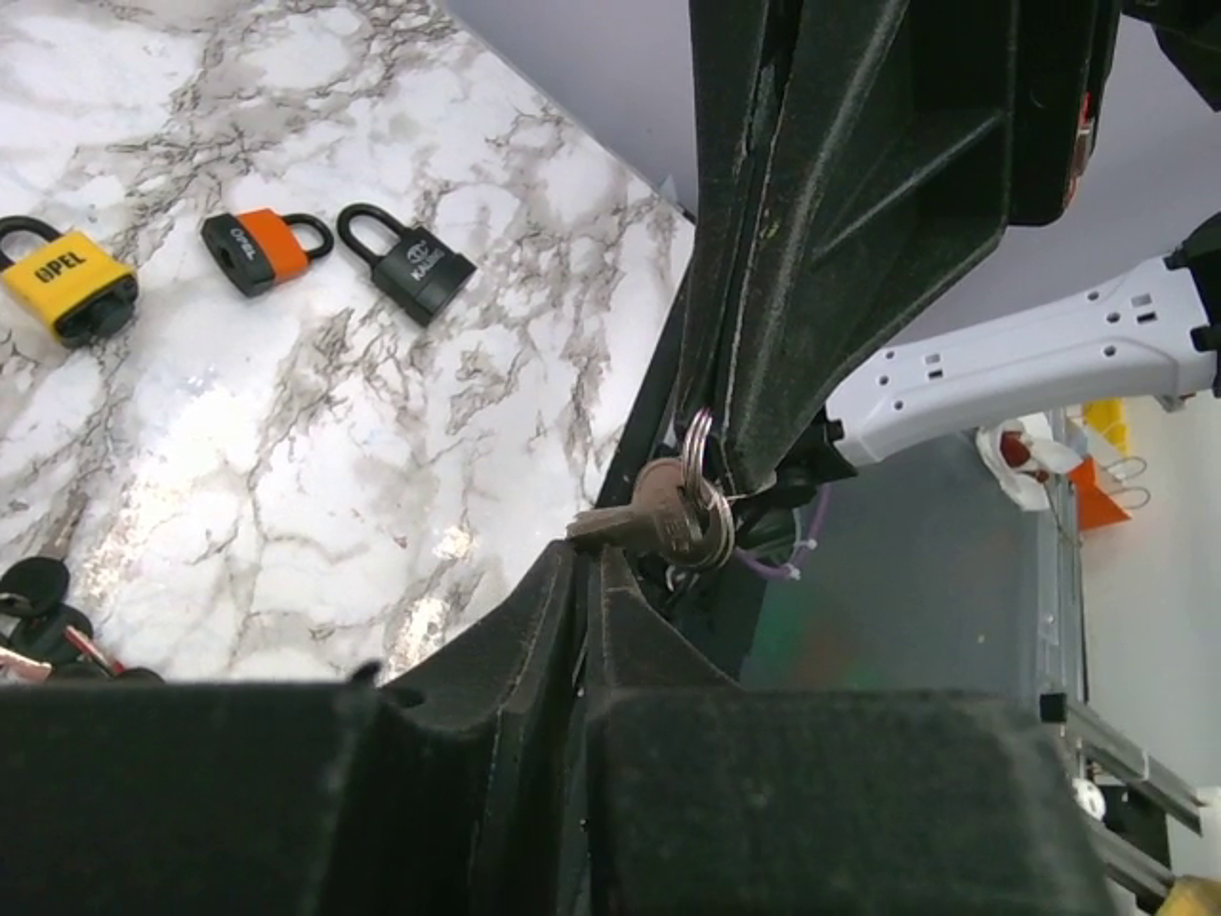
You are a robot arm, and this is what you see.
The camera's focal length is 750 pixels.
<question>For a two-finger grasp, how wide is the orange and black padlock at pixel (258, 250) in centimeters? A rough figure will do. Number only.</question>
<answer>4</answer>
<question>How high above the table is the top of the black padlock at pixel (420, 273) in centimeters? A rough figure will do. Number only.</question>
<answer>3</answer>
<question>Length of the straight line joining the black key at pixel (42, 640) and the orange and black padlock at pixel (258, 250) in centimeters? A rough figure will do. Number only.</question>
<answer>23</answer>
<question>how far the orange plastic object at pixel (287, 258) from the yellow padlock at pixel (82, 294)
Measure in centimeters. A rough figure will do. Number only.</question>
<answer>11</answer>
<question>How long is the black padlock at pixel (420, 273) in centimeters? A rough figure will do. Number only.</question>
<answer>9</answer>
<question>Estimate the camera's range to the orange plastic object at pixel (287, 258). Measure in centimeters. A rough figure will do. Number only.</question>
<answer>44</answer>
